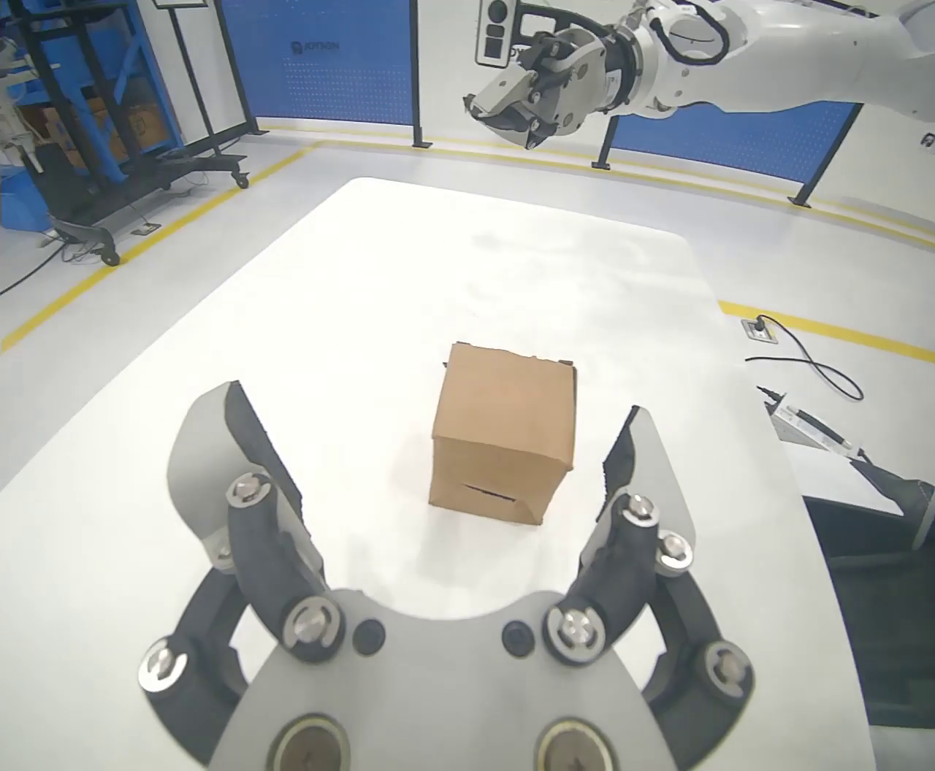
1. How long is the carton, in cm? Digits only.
10.8
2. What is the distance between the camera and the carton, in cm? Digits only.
18.5
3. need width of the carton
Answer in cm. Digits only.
7.4
